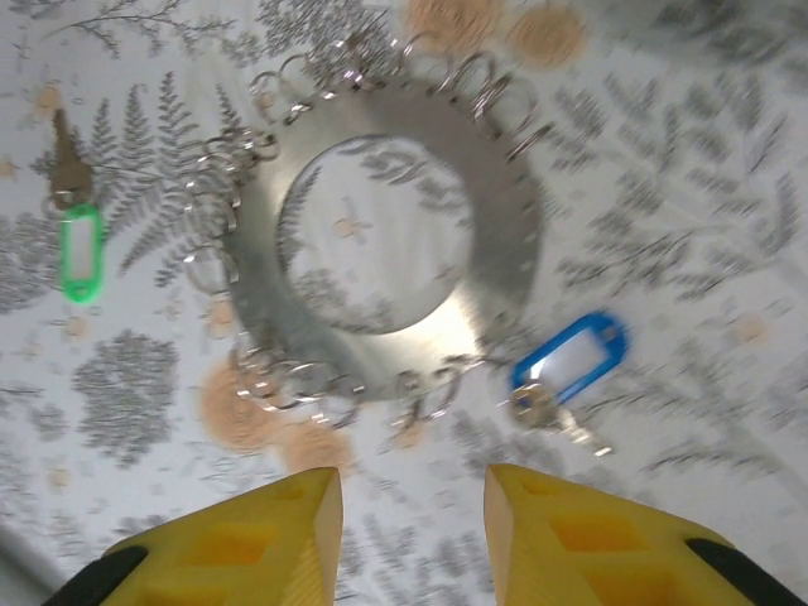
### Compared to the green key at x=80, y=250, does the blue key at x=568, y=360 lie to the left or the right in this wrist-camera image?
right

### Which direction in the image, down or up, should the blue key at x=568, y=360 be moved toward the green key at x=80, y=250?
up

